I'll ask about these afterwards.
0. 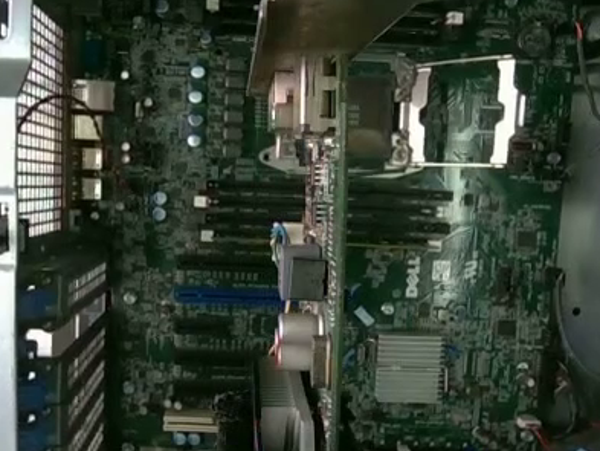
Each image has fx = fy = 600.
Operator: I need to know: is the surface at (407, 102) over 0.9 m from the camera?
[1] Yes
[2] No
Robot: 2
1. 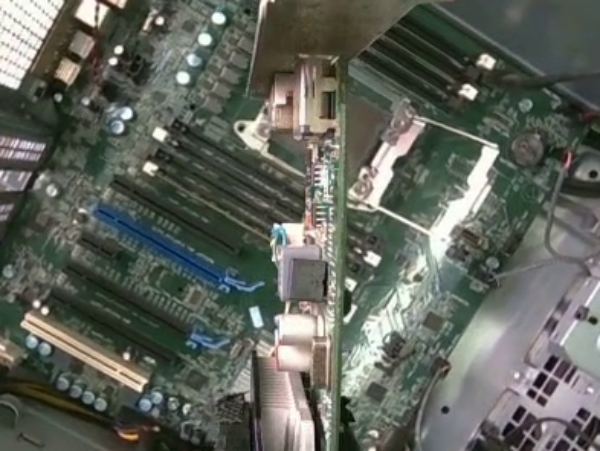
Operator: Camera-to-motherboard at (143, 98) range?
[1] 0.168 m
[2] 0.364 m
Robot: 2
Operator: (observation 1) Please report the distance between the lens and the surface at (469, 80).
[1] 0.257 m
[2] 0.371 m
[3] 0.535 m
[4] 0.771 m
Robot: 2
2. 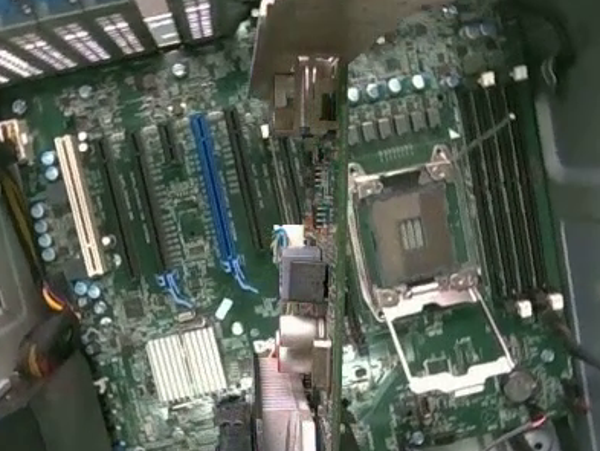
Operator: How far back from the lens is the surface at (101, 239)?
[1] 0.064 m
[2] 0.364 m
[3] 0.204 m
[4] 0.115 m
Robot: 2
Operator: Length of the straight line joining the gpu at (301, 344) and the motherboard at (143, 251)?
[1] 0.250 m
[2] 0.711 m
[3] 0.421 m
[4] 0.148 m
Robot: 1
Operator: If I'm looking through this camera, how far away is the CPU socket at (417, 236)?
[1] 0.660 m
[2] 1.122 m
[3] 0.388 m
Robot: 3
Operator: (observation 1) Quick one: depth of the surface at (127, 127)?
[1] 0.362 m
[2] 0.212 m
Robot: 1
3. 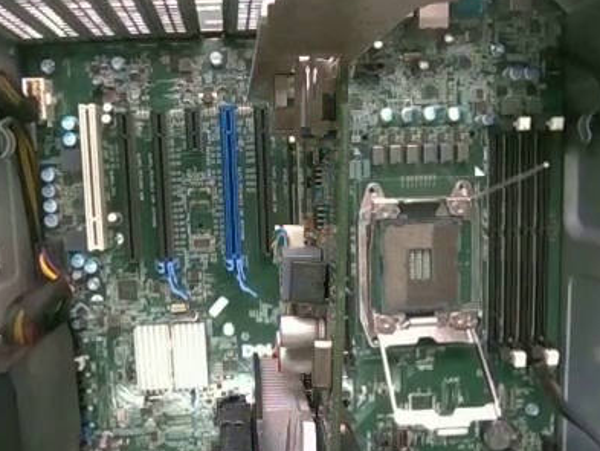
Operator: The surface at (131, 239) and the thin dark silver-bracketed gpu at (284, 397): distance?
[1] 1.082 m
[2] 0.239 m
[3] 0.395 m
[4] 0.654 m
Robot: 2
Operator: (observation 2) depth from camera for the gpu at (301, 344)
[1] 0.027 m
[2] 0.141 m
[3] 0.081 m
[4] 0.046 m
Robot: 2
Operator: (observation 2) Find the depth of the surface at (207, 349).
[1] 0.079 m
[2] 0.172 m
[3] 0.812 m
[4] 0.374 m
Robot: 4
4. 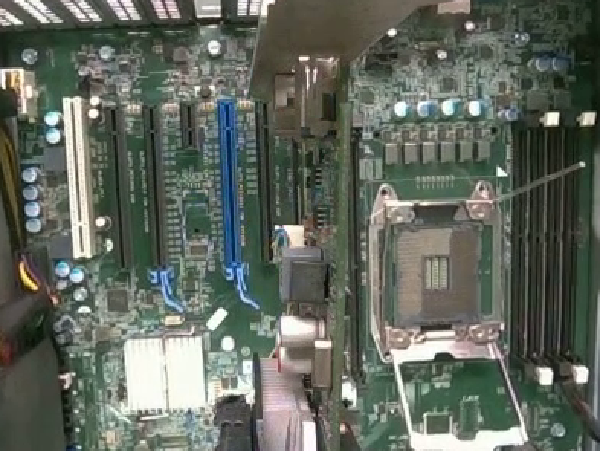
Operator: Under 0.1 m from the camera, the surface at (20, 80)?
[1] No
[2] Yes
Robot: 1
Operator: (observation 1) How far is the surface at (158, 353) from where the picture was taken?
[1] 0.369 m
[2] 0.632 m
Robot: 1
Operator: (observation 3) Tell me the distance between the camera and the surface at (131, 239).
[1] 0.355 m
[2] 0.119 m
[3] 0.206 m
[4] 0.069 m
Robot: 1
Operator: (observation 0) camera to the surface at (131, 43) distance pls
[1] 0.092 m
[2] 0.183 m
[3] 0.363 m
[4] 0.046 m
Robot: 3
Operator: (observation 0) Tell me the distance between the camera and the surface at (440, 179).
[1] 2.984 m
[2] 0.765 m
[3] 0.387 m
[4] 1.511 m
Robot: 3
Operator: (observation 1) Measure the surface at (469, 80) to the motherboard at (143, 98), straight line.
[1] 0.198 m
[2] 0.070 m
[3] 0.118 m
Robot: 1
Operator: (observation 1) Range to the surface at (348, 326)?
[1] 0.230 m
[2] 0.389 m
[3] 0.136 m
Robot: 2
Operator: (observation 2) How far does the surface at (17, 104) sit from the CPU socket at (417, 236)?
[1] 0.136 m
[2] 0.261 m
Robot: 2
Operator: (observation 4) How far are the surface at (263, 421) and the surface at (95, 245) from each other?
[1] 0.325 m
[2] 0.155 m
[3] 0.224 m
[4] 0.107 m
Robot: 3
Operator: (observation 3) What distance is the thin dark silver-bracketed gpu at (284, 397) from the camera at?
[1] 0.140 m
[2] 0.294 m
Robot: 1
